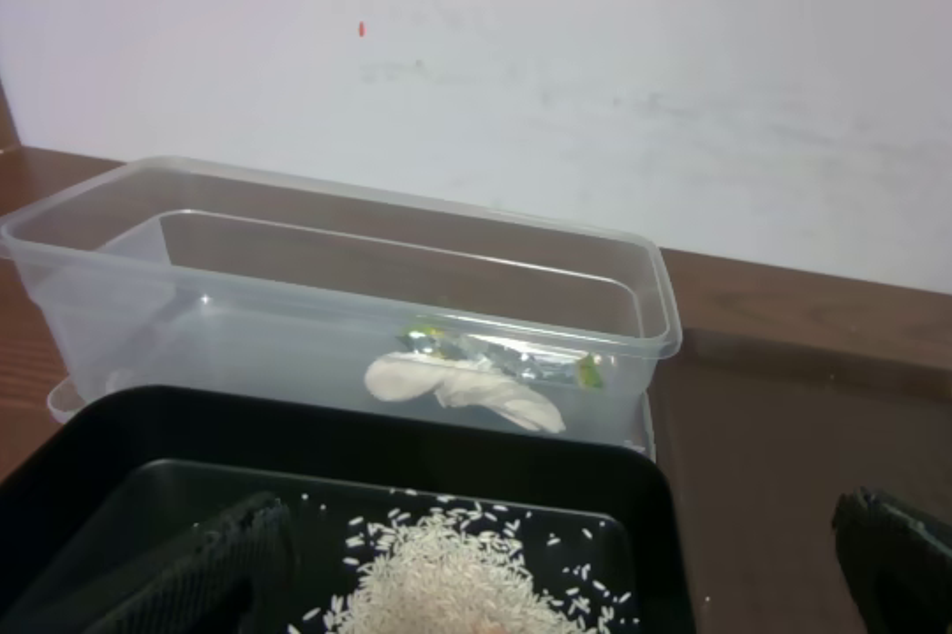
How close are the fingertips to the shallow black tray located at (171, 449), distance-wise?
0.272 metres
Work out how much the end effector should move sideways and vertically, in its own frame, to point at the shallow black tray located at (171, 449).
0.194 metres to the left, 0.112 metres down
